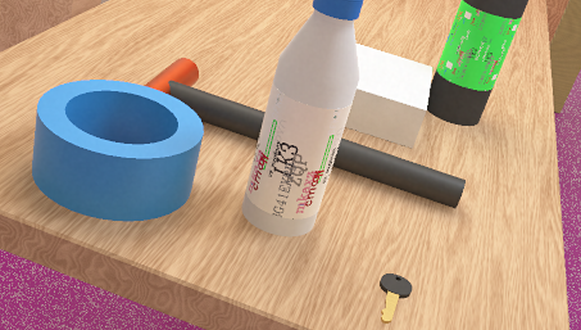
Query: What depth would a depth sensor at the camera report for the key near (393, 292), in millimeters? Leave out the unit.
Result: 506
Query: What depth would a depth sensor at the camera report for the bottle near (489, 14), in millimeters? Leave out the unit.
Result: 738
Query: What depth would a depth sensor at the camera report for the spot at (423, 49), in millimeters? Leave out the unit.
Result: 980
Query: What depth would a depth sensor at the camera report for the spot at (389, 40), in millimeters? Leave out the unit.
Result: 977
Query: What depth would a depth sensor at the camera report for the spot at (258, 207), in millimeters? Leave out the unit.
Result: 532
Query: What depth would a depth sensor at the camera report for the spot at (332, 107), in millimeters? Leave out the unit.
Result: 493
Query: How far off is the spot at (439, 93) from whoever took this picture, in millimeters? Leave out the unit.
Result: 788
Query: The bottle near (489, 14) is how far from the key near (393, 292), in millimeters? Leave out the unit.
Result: 343
